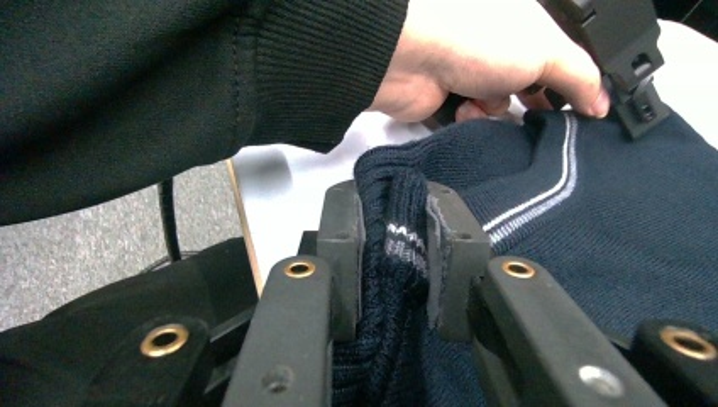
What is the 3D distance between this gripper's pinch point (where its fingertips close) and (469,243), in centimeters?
3.7

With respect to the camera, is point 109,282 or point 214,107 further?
point 109,282

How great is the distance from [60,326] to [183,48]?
0.597ft

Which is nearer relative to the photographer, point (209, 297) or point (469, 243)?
point (469, 243)

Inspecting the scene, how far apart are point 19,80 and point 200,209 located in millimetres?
948

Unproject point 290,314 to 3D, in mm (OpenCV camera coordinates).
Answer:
(-11, 18, 60)

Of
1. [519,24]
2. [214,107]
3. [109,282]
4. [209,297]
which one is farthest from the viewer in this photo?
[109,282]

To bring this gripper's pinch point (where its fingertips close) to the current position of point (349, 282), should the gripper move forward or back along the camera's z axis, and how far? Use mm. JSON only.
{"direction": "back", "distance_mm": 31}

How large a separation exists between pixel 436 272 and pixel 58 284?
3.279 feet

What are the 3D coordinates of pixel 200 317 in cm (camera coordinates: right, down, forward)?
(-8.7, 6.4, 20.3)

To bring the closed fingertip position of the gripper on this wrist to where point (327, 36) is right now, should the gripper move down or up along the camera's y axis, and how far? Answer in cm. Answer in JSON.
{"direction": "up", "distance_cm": 6.3}

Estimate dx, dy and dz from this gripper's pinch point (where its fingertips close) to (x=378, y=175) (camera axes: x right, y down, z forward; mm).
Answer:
(-2, -15, 5)

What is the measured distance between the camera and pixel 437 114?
218 millimetres

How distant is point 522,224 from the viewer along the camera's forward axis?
16.9 centimetres

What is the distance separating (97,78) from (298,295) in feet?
0.262

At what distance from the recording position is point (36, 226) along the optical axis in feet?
2.879

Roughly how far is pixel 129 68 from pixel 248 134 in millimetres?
42

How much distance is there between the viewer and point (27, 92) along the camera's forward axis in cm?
8.8

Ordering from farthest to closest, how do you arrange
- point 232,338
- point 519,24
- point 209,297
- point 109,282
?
point 109,282, point 209,297, point 519,24, point 232,338

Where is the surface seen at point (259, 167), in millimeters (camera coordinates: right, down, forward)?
(-55, -20, 206)

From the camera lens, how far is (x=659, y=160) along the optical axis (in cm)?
22.5

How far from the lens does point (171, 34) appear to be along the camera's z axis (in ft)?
0.324

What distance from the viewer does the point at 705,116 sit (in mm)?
295

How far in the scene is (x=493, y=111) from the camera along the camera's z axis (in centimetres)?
21.3

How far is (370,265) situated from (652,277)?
0.164 m

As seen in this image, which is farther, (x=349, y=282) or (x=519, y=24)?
(x=519, y=24)

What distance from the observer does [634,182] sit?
0.209m
